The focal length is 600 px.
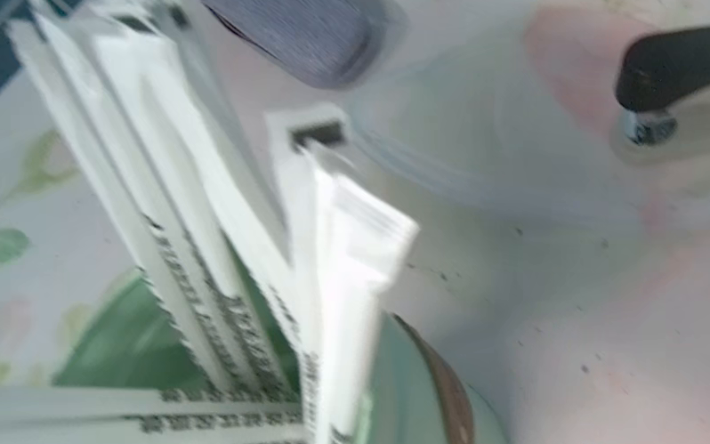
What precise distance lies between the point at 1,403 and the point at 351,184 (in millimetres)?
120

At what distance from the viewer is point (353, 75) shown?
1.412ft

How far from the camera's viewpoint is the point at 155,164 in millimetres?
176

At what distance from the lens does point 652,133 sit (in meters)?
0.30

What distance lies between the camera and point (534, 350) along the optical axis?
0.29 meters

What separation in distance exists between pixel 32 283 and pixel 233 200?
1.188 ft

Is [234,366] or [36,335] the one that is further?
[36,335]

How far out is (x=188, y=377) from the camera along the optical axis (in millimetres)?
223

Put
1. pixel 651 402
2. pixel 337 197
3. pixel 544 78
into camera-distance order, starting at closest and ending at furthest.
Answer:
1. pixel 337 197
2. pixel 651 402
3. pixel 544 78

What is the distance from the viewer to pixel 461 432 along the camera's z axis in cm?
20.3

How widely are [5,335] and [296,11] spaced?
27.7 cm

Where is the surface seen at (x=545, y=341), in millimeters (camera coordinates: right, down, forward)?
(98, 57, 290)

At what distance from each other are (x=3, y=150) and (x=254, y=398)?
41.4 centimetres

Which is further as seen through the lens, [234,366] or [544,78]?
[544,78]

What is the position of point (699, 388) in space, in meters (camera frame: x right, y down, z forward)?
(0.160, 0.072, 0.246)

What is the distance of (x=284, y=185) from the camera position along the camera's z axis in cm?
12.9

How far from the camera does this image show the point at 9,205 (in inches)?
20.41

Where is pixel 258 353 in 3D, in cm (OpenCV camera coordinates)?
(-3.1, 4.4, 21.9)

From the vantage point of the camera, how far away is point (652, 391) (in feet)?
0.84

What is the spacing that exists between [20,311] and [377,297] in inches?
16.18

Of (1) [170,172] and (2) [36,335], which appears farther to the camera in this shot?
(2) [36,335]

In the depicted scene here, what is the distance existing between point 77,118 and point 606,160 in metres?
0.25

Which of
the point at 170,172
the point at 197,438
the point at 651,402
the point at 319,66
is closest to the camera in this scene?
the point at 170,172
